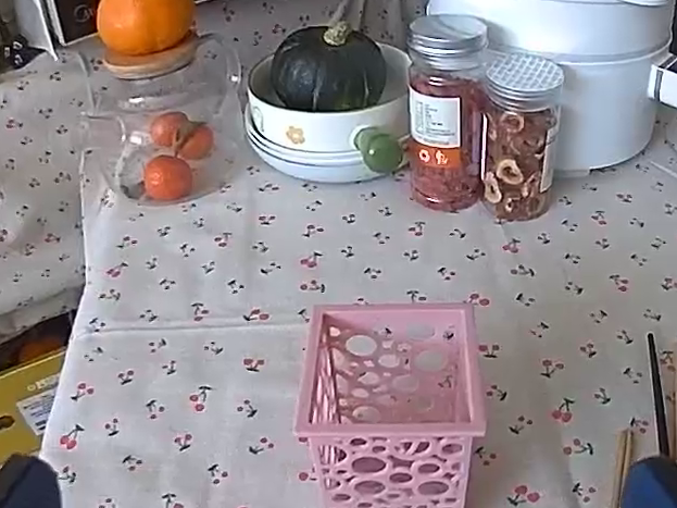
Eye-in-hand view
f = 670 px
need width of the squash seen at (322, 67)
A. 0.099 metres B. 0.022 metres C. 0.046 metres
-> A
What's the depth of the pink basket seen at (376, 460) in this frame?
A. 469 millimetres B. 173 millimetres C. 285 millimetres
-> C
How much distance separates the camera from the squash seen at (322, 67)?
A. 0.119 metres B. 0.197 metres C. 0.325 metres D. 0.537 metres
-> D
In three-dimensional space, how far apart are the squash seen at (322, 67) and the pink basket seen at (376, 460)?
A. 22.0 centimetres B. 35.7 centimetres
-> B
